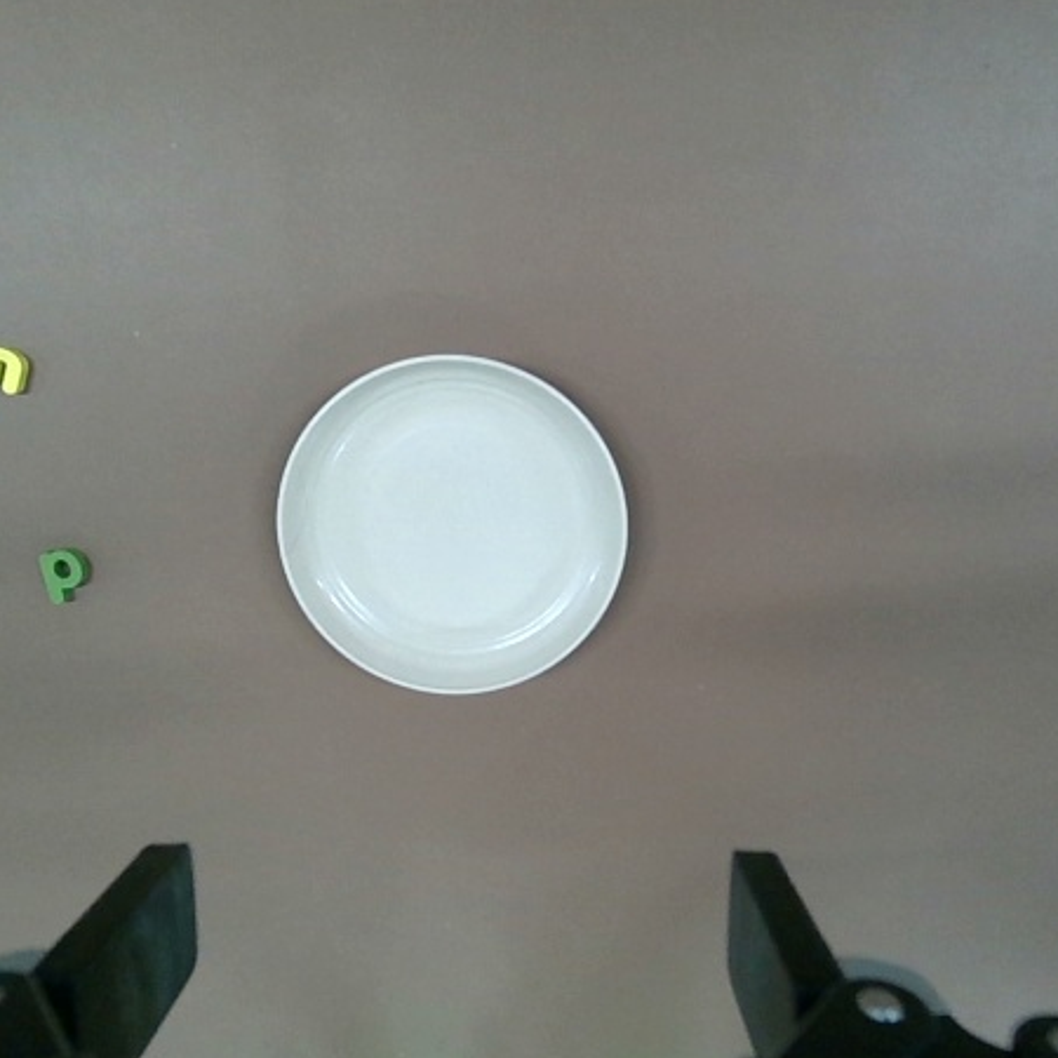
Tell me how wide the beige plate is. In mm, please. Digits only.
200
